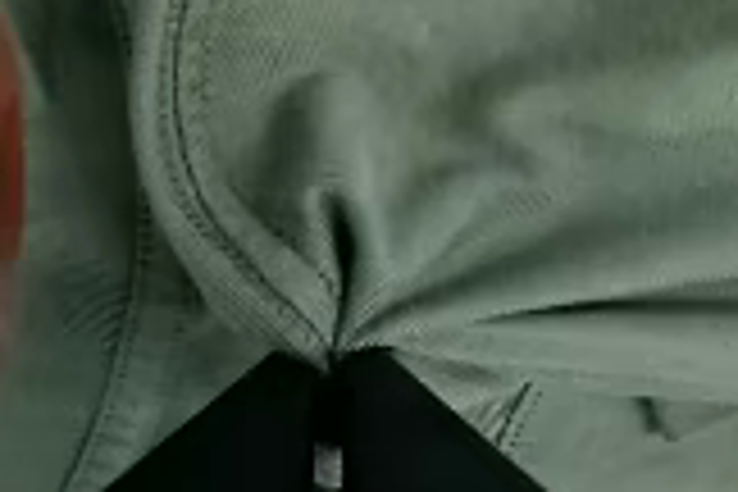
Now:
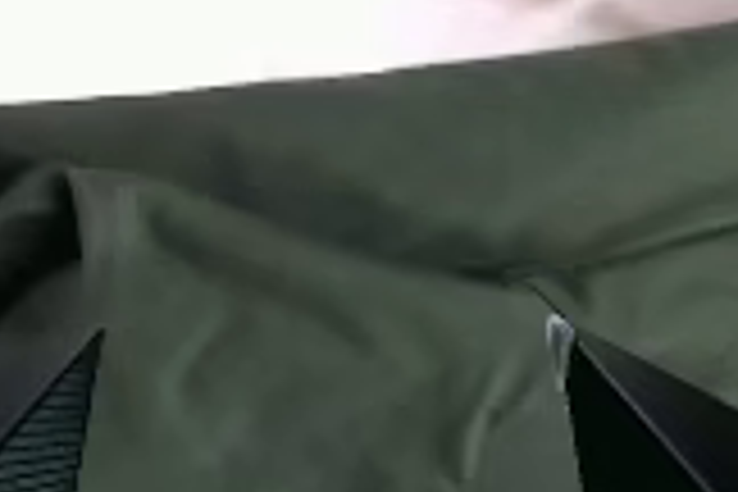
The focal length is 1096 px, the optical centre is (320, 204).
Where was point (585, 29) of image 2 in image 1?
out of view
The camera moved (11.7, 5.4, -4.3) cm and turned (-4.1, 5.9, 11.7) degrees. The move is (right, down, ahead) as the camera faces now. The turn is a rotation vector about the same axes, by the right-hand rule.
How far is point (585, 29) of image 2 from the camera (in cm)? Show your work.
In image 1: out of view, so can't triangulate
Depth by eye ≈ 31.7 cm
